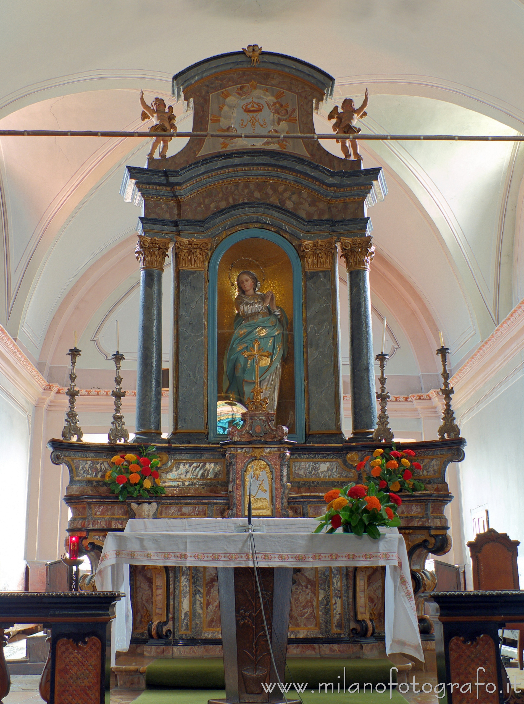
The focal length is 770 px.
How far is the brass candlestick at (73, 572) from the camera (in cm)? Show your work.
Endpoints: (73, 558), (69, 591)
Physical size ~ 25.2 cm
Size in pixels = sqrt((73 - 69)**2 + (591 - 558)**2) = 33 px
Distance = focal length * physical size / size in pixels = 770 * 25.2 / 33 = 588.0 cm
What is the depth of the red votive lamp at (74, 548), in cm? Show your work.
Endpoints: (74, 535), (73, 559)
Physical size ~ 19.8 cm
Size in pixels = sqrt((74 - 73)**2 + (559 - 535)**2) = 24 px
Distance = focal length * physical size / size in pixels = 770 * 19.8 / 24 = 635.2 cm
